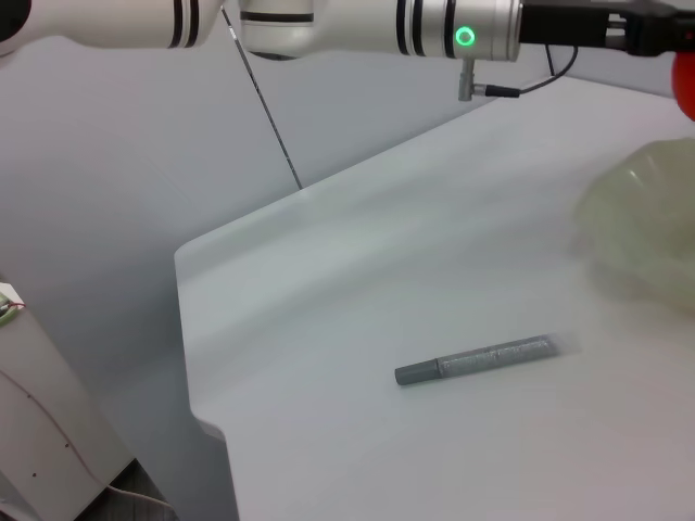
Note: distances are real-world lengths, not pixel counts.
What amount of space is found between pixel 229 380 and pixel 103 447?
3.866ft

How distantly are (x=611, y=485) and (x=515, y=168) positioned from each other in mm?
450

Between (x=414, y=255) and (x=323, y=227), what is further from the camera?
(x=323, y=227)

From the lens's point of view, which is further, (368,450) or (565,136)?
(565,136)

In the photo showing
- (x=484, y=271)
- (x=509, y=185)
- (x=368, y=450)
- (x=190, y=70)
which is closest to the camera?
(x=368, y=450)

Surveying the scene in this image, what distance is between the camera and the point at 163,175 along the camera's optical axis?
0.87 m

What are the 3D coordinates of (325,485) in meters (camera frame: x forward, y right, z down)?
(0.426, -0.019, 0.144)

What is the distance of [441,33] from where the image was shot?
487mm

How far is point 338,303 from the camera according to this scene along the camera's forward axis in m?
0.62

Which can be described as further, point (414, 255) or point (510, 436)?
point (414, 255)

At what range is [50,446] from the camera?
153.3 cm

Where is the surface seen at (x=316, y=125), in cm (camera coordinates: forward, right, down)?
(91.4, -5.3, -19.0)

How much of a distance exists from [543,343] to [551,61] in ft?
2.08

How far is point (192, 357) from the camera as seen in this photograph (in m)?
0.63

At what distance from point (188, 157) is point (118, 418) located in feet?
1.35

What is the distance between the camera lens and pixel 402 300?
1.920ft

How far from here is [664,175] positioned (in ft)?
1.77

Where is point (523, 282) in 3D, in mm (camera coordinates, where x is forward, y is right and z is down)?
(543, 139, 17)

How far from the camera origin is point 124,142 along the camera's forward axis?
0.84 meters

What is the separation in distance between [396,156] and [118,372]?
0.51 metres

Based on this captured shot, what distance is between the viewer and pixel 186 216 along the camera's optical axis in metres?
0.90

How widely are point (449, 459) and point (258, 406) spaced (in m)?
0.18

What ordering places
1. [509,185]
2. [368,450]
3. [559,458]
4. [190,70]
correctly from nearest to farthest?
[559,458]
[368,450]
[509,185]
[190,70]
